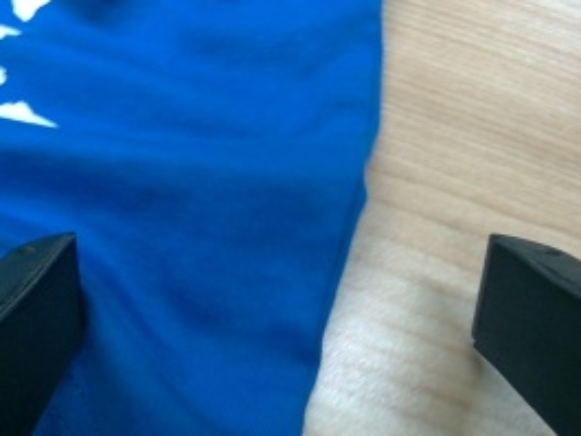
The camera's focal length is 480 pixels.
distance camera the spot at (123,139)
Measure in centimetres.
9.9 cm
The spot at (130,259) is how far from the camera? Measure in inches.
3.6 in
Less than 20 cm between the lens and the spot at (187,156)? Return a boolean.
True
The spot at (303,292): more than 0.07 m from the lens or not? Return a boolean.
True
